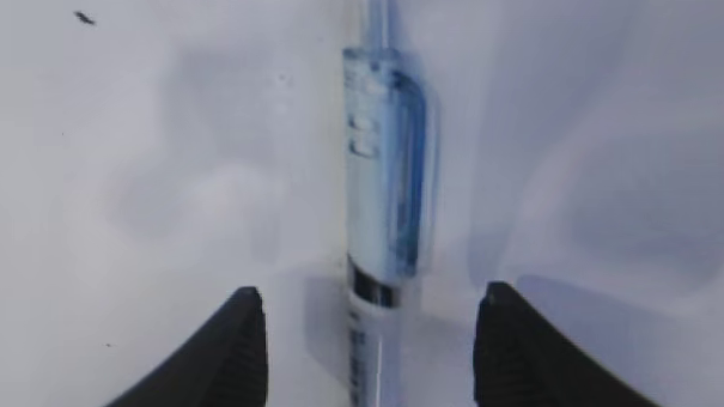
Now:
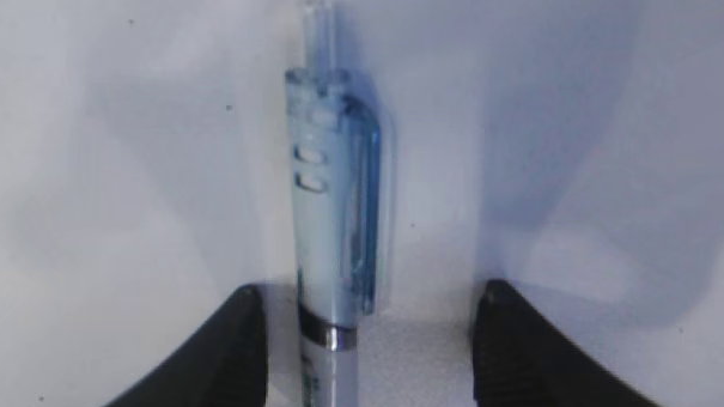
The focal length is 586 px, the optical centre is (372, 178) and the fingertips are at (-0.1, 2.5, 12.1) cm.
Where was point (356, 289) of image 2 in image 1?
[400, 253]
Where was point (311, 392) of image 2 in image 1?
[357, 346]
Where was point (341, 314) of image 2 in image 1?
[386, 273]
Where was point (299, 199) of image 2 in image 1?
[353, 164]
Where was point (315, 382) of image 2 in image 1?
[361, 337]
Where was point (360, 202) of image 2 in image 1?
[407, 172]
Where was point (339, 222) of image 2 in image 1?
[387, 186]
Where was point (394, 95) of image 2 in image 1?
[439, 74]
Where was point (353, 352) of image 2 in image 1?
[396, 311]
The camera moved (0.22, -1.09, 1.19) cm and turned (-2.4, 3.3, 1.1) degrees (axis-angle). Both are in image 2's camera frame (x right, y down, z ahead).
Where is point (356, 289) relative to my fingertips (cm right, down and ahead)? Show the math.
Same point in image 1: (400, 253)
Lens distortion: small
Corrected for the turn = (400, 253) rotated by (2.4, -3.3, -1.1) degrees = (367, 228)
Shift in y = 228 − 289 = -61 px
Pixels from centre = 228 − 178 = 50 px
Depth = (focal length × move down − pixels from centre × move ahead) / shift = (586 × (-1.09) − 50 × 1.19) / (-61) = (-638.74 − 59.5) / (-61) = -698.24 / (-61) = 11.4 cm
Right of the camera = (x − centre x) × depth / focal length = (356 − 372) × 11.4 / 586 = -0.3 cm
Down from the camera = (y − centre y) × depth / focal length = (289 − 178) × 11.4 / 586 = 2.2 cm
From the fingertips = (right, down, depth) − fingertips = (-0.3, 2.2, 11.4) − (-0.1, 2.5, 12.1) = (-0.2, -0.3, -0.7) cm
Between the fingers? yes
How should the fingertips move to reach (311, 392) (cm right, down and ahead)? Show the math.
Same point in image 1: (357, 346)
Lens distortion: small
Corrected for the turn = (357, 346) rotated by (2.4, -3.3, -1.1) degrees = (326, 321)
Shift in y = 321 − 392 = -71 px
Pixels from centre = 321 − 178 = 143 px
Depth = (focal length × move down − pixels from centre × move ahead) / shift = (586 × (-1.09) − 143 × 1.19) / (-71) = (-638.74 − 170.17) / (-71) = -808.91 / (-71) = 11.4 cm
Right of the camera = (x − centre x) × depth / focal length = (311 − 372) × 11.4 / 586 = -1.2 cm
Down from the camera = (y − centre y) × depth / focal length = (392 − 178) × 11.4 / 586 = 4.2 cm
From the fingertips = (right, down, depth) − fingertips = (-1.2, 4.2, 11.4) − (-0.1, 2.5, 12.1) = (-1.1, 1.7, -0.7) cm
Between the fingers? maybe
